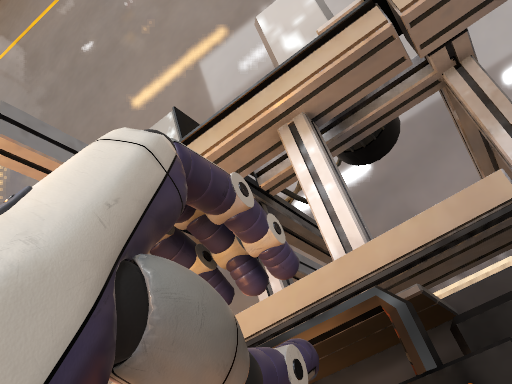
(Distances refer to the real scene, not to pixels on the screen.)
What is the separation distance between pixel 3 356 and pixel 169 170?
0.227ft

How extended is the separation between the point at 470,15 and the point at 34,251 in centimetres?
54.7

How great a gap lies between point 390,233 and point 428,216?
3.4cm

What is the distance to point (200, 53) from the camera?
207.2cm

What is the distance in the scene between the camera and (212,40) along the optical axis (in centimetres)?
205.7

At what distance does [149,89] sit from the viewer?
219.5 centimetres

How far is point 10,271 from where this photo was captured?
0.249ft

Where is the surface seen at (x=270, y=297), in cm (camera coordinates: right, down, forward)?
(1.4, 10.1, 44.2)

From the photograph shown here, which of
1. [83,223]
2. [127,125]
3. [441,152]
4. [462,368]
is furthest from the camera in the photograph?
[127,125]

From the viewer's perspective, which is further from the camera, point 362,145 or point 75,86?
point 75,86

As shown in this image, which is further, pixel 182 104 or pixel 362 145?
pixel 182 104

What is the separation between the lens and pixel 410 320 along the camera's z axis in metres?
0.195

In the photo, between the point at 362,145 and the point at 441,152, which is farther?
the point at 441,152

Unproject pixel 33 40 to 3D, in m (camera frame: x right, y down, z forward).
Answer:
(-1.531, -1.042, 3.182)

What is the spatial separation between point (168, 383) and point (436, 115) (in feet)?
4.516

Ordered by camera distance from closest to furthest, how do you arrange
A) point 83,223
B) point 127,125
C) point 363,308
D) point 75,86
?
point 83,223 → point 363,308 → point 127,125 → point 75,86

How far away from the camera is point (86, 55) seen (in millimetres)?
2672

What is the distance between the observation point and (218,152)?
57.0cm

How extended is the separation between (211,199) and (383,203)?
123.2cm

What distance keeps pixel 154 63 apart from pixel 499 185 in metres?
2.101

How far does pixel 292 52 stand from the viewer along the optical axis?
0.549m

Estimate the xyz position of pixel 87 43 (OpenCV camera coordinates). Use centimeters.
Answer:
(-99.0, -87.3, 271.8)

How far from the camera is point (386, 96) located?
591 millimetres
